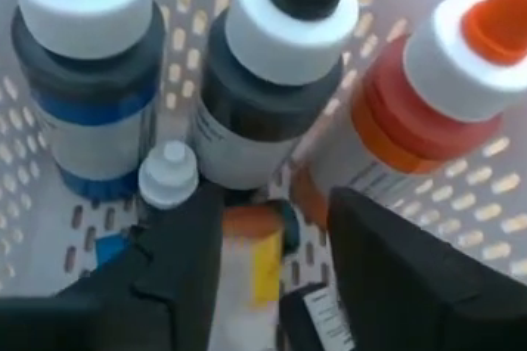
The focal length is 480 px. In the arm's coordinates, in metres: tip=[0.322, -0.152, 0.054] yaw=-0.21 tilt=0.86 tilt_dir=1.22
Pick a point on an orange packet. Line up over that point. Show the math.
Orange packet: pixel (259, 251)
Spot straight below the gripper: (239, 261)
Offset right in the picture: about 0.007 m
Offset up in the picture: about 0.002 m
Picture right, in the arm's axes = (cos(yaw), sin(yaw)) = (cos(-0.21), sin(-0.21)) = (0.978, -0.208)
Picture up, in the arm's axes = (-sin(yaw), cos(yaw)) = (0.208, 0.978)
Move = offset right * picture right + offset up * picture up = 0.007 * (0.978, -0.208) + 0.002 * (0.208, 0.978) = (0.007, 0.000) m
Goal = tip + move = (0.322, -0.152) + (0.007, 0.000) = (0.329, -0.152) m
Distance to move = sqrt(0.007^2 + 0.000^2) = 0.007 m
Lined up to begin with (within 0.02 m)? 0.007 < 0.02, so yes
